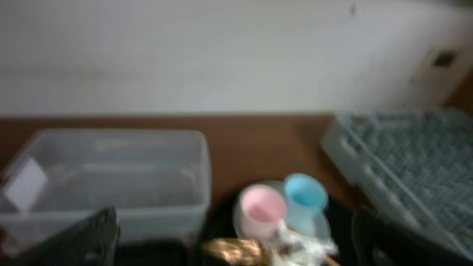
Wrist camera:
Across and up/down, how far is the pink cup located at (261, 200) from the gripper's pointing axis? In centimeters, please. Shift 4.6cm right and 23.6cm down.
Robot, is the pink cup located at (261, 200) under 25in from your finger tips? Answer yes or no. yes
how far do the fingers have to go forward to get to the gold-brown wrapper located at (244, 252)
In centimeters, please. It's 19.9cm.
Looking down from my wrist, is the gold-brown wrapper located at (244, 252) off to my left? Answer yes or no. no
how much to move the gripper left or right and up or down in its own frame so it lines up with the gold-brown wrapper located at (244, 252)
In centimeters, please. It's 1.2cm right and 27.9cm down.
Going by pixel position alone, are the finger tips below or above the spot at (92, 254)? In the frame, the finger tips are above the spot at (92, 254).
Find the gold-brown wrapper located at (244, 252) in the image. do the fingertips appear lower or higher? The fingertips are higher in the image.
